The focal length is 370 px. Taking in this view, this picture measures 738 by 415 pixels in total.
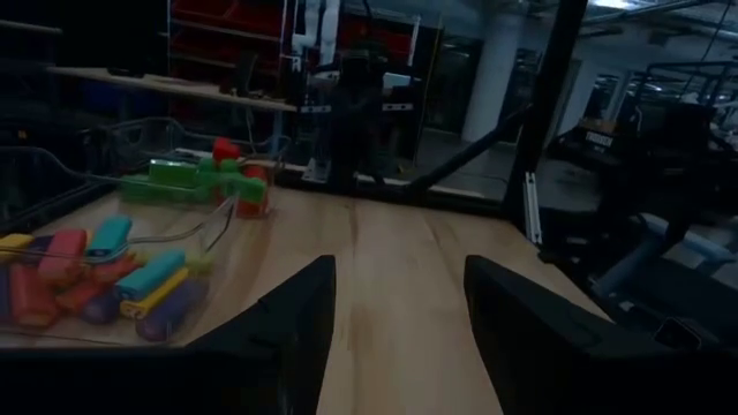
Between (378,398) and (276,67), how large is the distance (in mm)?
3129

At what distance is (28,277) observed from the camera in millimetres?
325

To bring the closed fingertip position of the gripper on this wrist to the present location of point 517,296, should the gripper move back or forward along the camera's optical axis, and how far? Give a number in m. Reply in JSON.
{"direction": "back", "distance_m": 0.032}

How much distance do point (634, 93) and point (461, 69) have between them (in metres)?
1.812

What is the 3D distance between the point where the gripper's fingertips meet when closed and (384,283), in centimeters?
36.8

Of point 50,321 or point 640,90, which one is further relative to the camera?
point 640,90

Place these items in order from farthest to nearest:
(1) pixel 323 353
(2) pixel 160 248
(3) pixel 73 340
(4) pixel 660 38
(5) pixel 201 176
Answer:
(4) pixel 660 38 > (5) pixel 201 176 > (2) pixel 160 248 > (3) pixel 73 340 > (1) pixel 323 353

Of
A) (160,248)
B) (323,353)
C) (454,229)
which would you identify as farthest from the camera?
(454,229)

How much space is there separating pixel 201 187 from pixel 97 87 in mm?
2831

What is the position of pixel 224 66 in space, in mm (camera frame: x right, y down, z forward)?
(-1235, -1212, 3105)

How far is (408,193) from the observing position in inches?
30.47

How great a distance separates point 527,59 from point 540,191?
11.801 feet

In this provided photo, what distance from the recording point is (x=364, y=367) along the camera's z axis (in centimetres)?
33.1

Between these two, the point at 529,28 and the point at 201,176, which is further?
the point at 529,28

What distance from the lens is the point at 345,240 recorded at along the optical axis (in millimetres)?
569

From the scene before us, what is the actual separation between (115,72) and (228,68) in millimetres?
810

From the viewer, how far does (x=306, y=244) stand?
0.531 meters

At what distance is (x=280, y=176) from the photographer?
2.493 feet

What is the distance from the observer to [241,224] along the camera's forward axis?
56.2cm

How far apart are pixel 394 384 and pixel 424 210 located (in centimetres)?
47.3

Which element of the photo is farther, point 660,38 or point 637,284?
point 660,38

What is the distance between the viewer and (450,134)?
399.7 cm

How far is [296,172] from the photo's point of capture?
0.797m

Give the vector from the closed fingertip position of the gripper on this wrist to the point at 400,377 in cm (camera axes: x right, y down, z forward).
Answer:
(1.5, 12.7, 21.6)

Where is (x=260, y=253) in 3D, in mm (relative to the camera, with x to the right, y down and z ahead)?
(-147, 55, 489)

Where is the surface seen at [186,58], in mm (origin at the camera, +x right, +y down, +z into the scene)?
(-1536, -1266, 3063)

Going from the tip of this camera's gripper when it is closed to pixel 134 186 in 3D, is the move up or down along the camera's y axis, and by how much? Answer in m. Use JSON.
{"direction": "up", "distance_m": 0.057}
